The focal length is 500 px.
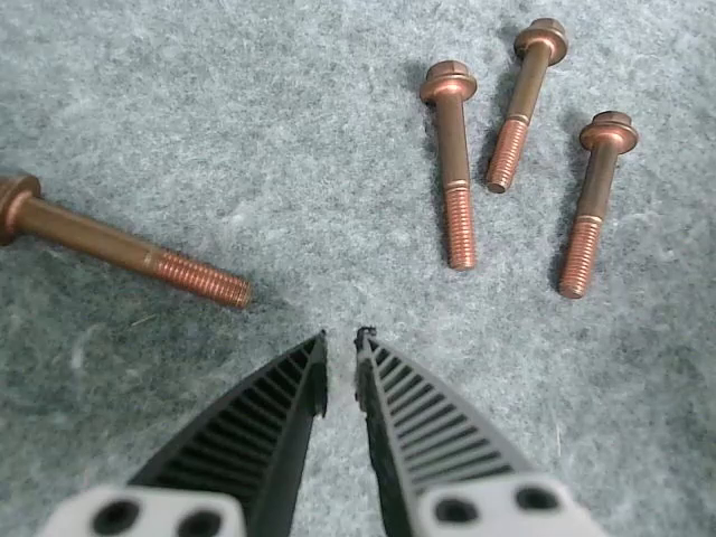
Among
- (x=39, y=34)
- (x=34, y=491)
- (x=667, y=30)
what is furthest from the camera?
(x=667, y=30)

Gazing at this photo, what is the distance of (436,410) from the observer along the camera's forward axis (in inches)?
3.84

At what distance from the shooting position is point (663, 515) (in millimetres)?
167

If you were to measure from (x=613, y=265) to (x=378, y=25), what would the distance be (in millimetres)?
124

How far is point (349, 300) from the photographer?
16.0 centimetres

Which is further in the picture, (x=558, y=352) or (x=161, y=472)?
(x=558, y=352)

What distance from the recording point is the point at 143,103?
0.523 feet

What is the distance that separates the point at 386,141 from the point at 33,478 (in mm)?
143

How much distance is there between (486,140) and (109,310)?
139 mm

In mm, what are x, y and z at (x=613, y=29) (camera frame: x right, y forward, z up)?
(109, 216, 102)

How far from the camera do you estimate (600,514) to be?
16.2 cm

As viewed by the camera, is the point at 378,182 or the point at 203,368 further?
the point at 378,182

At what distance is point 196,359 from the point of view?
0.477ft

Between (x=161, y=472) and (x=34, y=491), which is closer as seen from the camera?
(x=161, y=472)

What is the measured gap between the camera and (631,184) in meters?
0.20

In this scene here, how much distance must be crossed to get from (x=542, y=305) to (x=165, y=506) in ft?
0.46

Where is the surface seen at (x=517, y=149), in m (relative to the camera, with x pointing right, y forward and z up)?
(0.057, 0.182, 0.042)

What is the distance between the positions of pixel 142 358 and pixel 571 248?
0.479 feet

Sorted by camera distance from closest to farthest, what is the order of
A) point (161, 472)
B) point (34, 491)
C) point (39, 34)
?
point (161, 472)
point (34, 491)
point (39, 34)

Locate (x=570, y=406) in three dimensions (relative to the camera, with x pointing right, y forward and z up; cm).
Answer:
(7.0, 16.9, -4.7)

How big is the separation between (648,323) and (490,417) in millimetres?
72

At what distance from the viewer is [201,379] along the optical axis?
0.14m

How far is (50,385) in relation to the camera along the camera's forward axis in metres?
0.14
